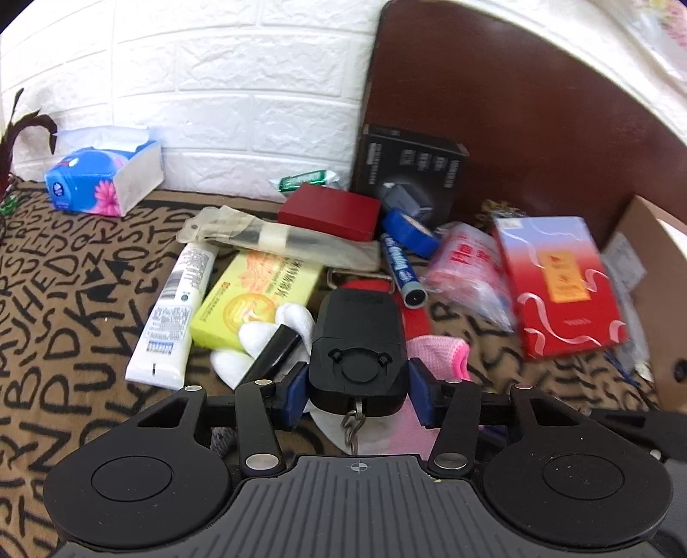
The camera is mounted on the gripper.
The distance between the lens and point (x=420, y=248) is 0.290 meters.
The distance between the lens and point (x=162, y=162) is 0.342 meters.
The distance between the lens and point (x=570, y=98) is 0.249 meters.
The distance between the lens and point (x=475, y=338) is 0.244 meters.
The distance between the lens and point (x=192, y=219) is 0.250 meters.
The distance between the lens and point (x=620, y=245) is 0.333 meters.
